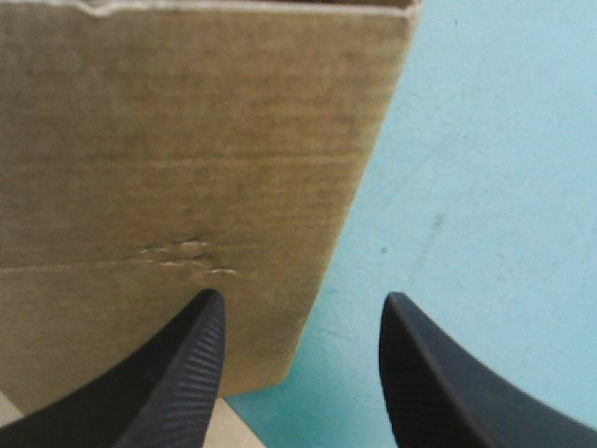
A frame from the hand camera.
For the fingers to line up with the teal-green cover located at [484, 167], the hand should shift 0.114 metres to the right.
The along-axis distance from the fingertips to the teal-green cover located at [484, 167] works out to 0.174 metres.
